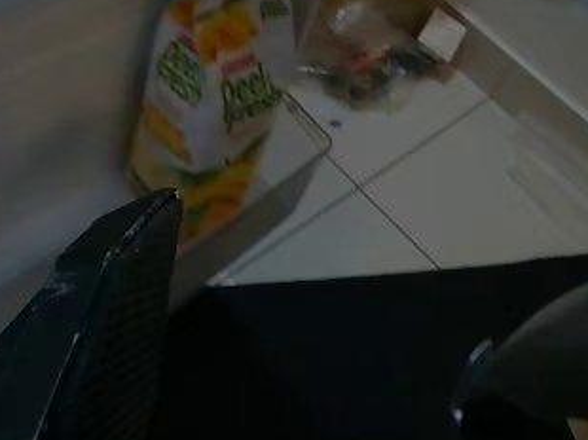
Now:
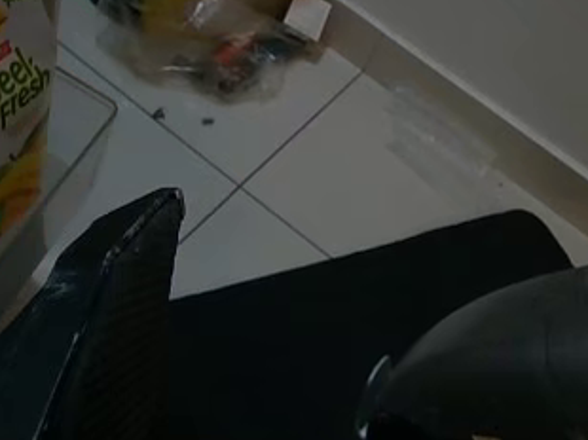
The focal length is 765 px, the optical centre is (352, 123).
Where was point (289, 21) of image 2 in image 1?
[423, 39]
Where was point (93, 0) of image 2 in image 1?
hidden
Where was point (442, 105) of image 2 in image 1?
[559, 133]
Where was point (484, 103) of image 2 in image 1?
out of view
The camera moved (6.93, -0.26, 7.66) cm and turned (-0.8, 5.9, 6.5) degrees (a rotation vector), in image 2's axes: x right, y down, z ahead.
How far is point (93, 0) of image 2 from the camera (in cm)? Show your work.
In image 1: hidden, so can't triangulate
Depth: about 112.9 cm
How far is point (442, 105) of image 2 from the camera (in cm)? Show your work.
In image 1: (559, 133)
Lens distortion: small
With the camera's turn undone = (559, 133) rotated by (0.8, -5.9, -6.5) degrees = (476, 104)
Parallax in x = 476 - 442 = 34 px
Pixels from centre = 476 - 352 = 124 px
Depth = (focal length * move right - pixels from centre * move ahead) / parallax = (765 * 6.93 - 124 * 7.66) / 34 = (5301.45 - 949.84) / 34 = 4351.61 / 34 = 128.0 cm
